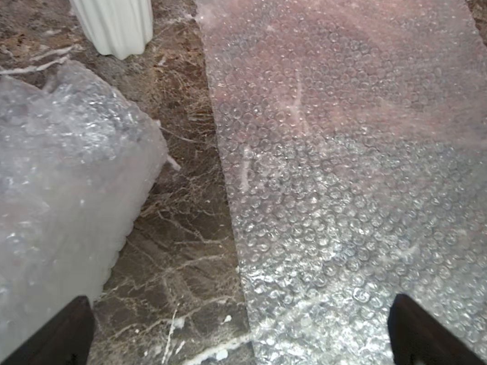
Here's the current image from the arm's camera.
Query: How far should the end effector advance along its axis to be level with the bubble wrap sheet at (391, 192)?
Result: 0.155 m in the pointing direction.
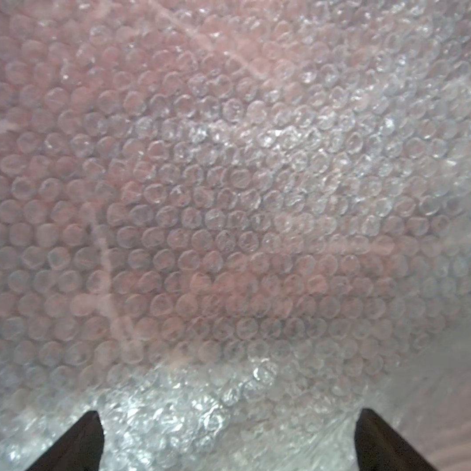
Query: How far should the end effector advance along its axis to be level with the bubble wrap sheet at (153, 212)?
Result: 0.065 m in the pointing direction.
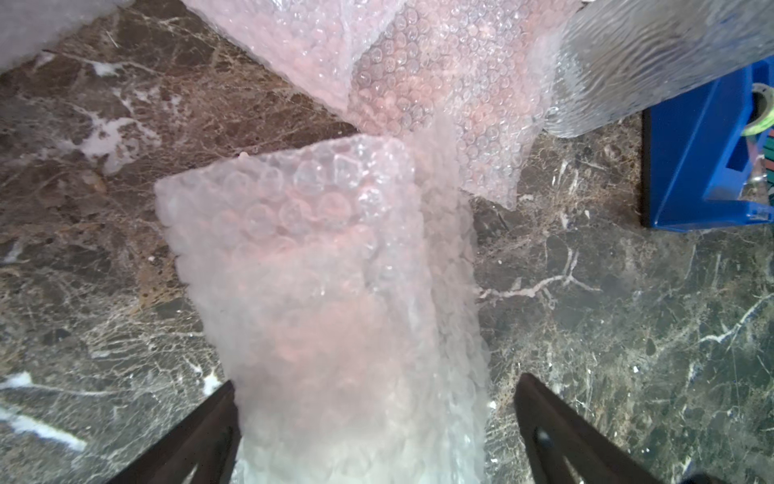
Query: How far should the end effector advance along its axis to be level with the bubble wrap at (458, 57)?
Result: 0.172 m in the pointing direction.
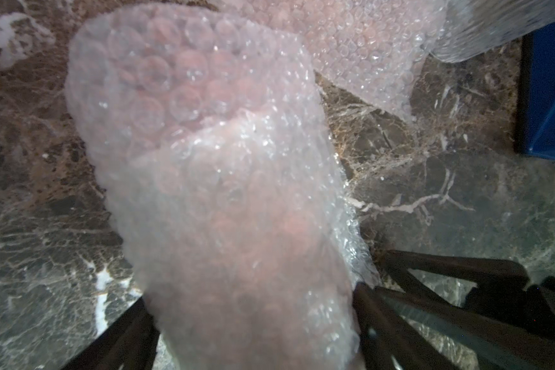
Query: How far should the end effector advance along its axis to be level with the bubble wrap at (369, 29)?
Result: 0.135 m in the pointing direction.
